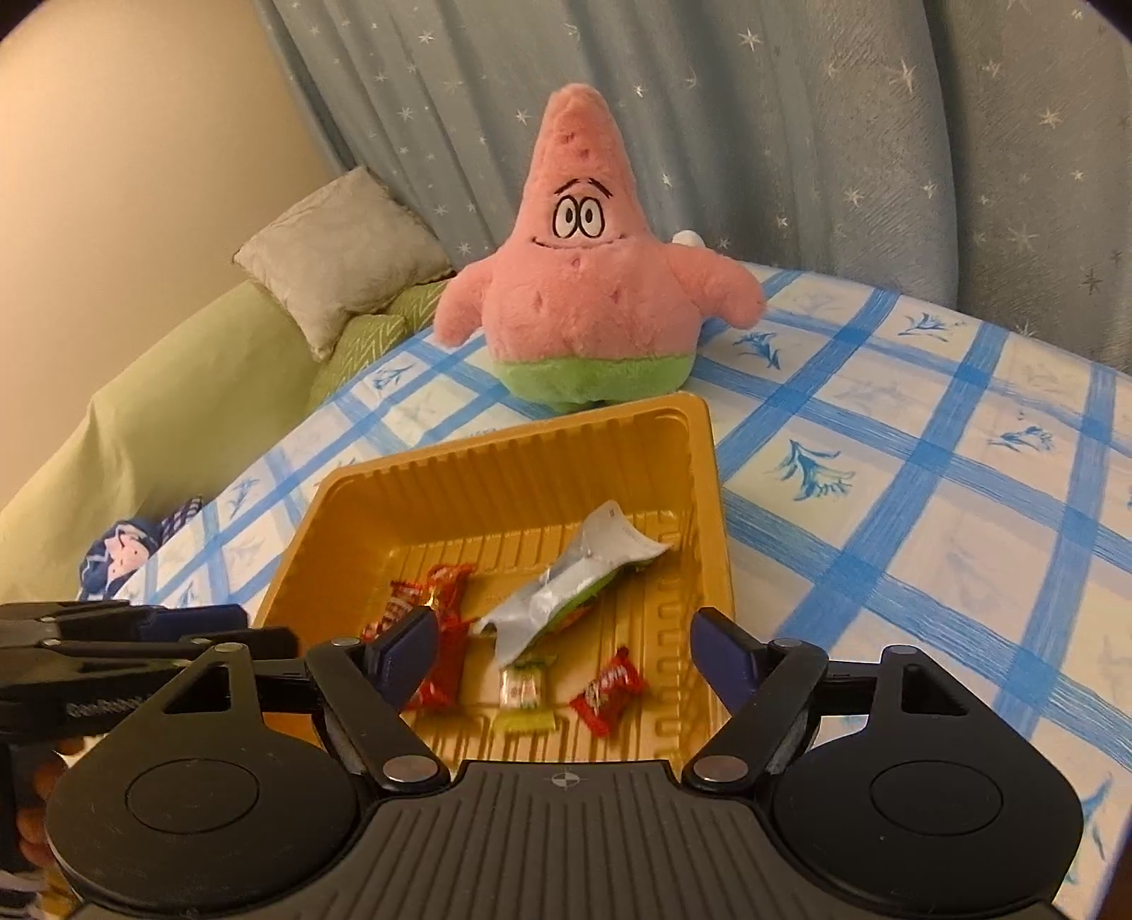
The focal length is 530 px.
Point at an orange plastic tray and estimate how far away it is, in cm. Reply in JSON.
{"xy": [501, 502], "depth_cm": 34.4}
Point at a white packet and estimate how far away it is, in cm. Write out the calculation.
Position in the image: (607, 544)
Opposite edges: (494, 628), (634, 527)
Size in pixels = sqrt((634 - 494)**2 + (628 - 527)**2) = 173 px
True size ~ 9.8 cm
Distance = focal length * true size / size in pixels = 530 * 9.8 / 173 = 30.0 cm
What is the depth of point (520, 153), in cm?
77.9
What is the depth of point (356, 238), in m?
1.128
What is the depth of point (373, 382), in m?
0.608
